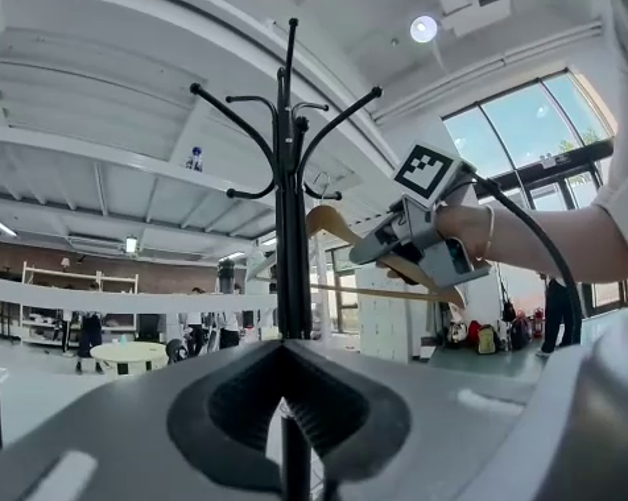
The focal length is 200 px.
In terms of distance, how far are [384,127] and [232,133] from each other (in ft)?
12.228

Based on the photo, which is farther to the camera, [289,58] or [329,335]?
[329,335]

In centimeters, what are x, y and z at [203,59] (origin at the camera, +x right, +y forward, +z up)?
(-52.7, 66.7, 99.6)

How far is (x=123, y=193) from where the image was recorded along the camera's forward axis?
54.4cm

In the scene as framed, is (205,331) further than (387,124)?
No

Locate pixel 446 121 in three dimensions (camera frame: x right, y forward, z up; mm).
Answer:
(2753, 3273, 2484)

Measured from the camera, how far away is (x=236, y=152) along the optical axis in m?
1.750

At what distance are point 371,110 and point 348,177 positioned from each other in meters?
2.530

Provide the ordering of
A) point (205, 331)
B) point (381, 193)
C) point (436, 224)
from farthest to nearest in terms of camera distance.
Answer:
point (205, 331), point (381, 193), point (436, 224)

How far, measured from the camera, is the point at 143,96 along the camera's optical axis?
34.42 inches

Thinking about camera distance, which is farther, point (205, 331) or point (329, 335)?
point (205, 331)

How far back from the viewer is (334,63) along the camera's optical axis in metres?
2.656

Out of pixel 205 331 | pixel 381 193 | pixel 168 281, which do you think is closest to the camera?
pixel 381 193

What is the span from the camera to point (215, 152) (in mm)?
1683

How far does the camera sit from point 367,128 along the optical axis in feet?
5.563

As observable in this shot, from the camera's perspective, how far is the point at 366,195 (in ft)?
10.181

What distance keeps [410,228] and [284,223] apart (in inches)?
7.09

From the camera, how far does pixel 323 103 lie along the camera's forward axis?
1290mm

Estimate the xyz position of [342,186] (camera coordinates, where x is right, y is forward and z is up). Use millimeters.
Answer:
(376, 2490, 814)

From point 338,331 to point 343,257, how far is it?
5.964 ft

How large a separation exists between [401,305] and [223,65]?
3811mm

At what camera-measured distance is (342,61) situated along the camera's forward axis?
2.779 meters

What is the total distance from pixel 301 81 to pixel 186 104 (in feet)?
2.908
